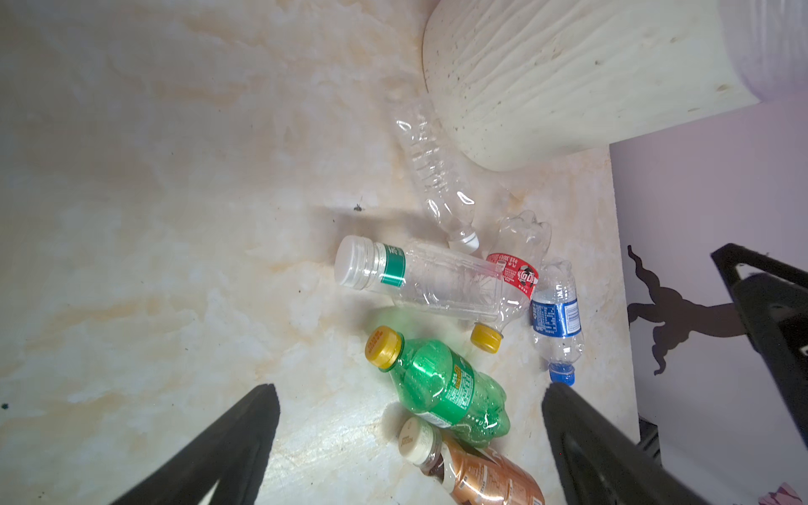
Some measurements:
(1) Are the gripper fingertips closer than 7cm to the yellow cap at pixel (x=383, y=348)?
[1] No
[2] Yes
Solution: [1] No
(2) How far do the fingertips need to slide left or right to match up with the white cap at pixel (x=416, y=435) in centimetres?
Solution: 0.9cm to the right
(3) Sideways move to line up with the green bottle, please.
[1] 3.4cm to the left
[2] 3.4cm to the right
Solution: [2] 3.4cm to the right
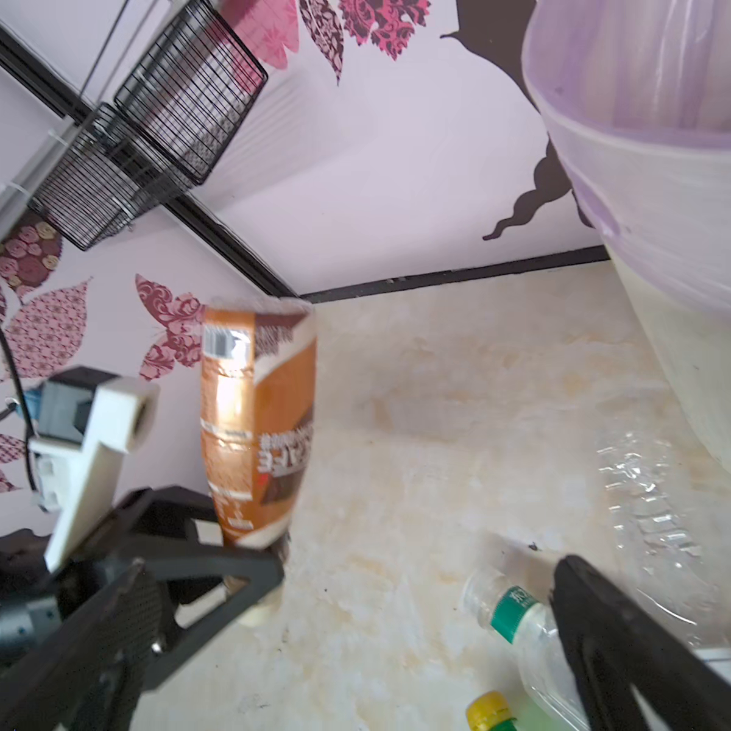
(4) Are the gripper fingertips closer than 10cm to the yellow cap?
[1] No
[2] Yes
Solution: [1] No
